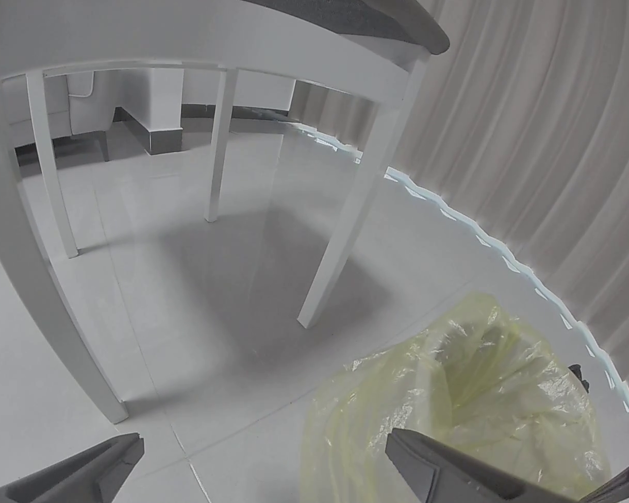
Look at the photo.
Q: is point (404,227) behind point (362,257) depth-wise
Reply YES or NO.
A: YES.
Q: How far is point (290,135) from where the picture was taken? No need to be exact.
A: Looks like 171 centimeters.
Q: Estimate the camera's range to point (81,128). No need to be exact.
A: Around 65 centimeters.
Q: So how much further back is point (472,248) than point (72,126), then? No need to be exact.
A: Approximately 48 centimeters.
